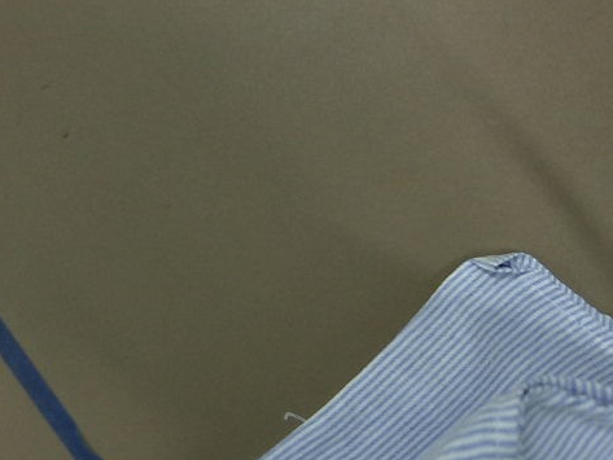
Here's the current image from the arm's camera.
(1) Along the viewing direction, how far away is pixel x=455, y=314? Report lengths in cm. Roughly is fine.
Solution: Estimated at 21 centimetres.
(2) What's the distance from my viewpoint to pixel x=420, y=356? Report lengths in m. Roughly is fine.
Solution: It's about 0.21 metres away.
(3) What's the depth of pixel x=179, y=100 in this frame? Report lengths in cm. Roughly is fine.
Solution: Pixel x=179, y=100 sits about 23 centimetres away.
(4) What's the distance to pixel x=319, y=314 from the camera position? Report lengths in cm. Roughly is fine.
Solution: Around 22 centimetres.
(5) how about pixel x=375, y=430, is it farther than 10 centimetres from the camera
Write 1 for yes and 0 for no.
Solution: 1
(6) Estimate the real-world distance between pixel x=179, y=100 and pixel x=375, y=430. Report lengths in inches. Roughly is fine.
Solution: About 6 inches, straight-line.
